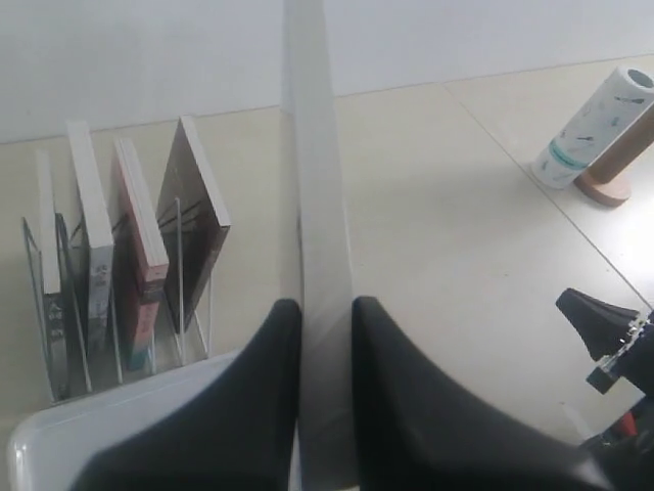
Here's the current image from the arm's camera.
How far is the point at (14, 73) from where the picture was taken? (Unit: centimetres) 62.6 cm
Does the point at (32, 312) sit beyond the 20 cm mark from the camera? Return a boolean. true
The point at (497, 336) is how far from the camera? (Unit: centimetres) 72.1 cm
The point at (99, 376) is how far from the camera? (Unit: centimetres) 54.0 cm
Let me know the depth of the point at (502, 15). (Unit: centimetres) 102.9 cm
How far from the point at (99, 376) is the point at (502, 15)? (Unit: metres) 0.968 m
